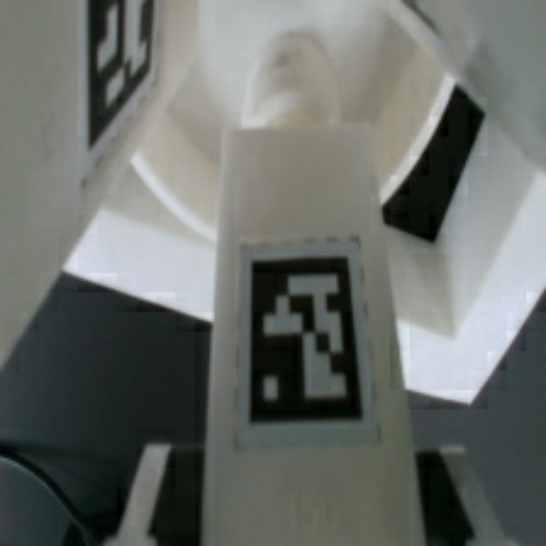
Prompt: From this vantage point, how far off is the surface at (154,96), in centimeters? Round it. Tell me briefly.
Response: It's 9 cm away.

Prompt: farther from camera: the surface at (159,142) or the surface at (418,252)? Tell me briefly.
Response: The farther one is the surface at (418,252).

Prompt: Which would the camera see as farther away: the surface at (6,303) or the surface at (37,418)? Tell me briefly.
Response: The surface at (37,418) is further.

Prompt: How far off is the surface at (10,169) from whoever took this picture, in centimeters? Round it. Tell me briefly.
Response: It's about 5 cm away.

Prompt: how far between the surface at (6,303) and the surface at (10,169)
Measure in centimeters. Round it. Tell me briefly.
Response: Roughly 1 cm.

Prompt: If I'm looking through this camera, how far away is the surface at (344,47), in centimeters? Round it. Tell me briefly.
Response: 12 cm from the camera.

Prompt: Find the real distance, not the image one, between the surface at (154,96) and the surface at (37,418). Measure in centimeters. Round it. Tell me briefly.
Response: roughly 19 cm

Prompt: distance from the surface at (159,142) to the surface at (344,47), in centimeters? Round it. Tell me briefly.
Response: Around 6 cm, point to point.

